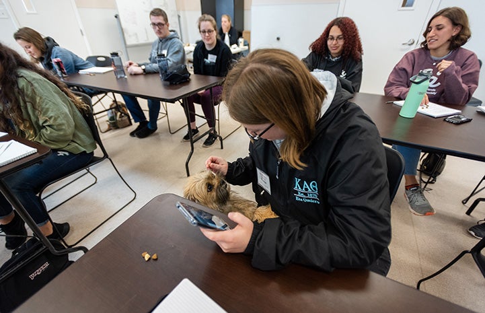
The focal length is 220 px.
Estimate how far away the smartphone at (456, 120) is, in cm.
135.4
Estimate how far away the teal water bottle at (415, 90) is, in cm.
133.8
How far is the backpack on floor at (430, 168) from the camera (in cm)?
213.5
